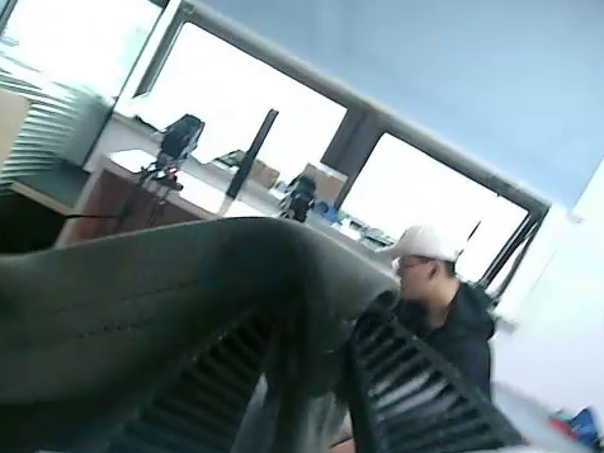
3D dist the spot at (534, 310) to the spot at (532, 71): 1.0 metres
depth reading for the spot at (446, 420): 0.1 metres
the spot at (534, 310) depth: 2.5 metres
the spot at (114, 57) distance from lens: 2.3 metres
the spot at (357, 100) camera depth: 2.5 metres
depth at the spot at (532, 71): 2.4 metres
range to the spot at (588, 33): 2.3 metres
